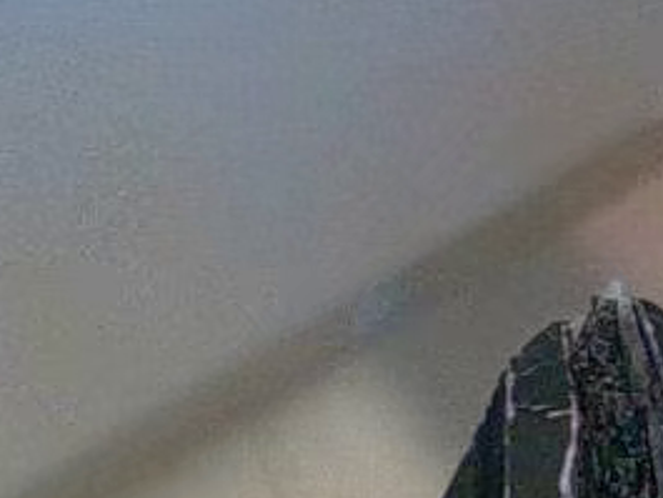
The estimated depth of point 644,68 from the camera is 856mm.
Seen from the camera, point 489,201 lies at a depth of 890mm.
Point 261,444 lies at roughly 944mm from the camera.
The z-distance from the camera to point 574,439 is 78mm.
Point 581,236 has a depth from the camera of 957mm.
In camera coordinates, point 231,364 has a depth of 902mm.
